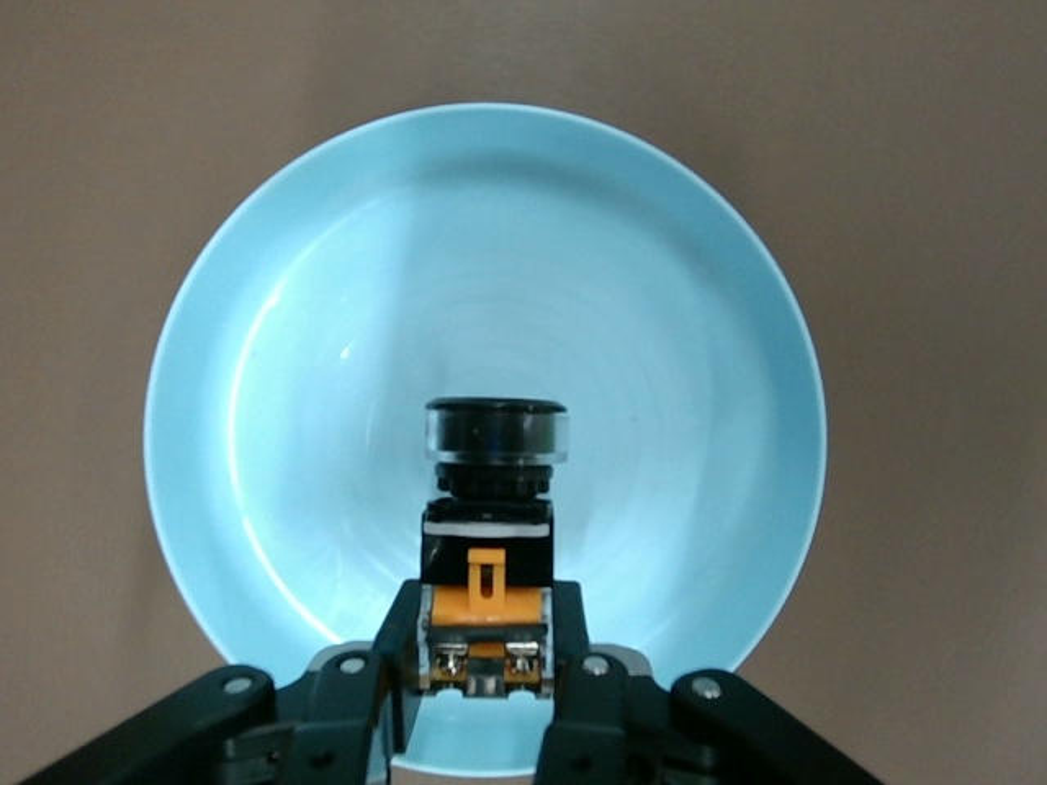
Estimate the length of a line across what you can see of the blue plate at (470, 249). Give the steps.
True span ≈ 18.1 cm
Edge pixels: (149, 393), (822, 395)
Span in pixels = √((822 - 149)² + (395 - 393)²) = 673 px
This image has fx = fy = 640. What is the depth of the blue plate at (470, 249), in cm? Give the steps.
Distance = focal length · true span / span in pixels = 640 · 18.1 / 673 = 17.2 cm
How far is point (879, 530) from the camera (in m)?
0.20
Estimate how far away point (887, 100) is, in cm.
18.8
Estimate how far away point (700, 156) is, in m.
0.19
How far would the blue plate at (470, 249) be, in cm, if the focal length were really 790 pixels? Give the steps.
Distance = focal length · true span / span in pixels = 790 · 18.1 / 673 = 21.2 cm
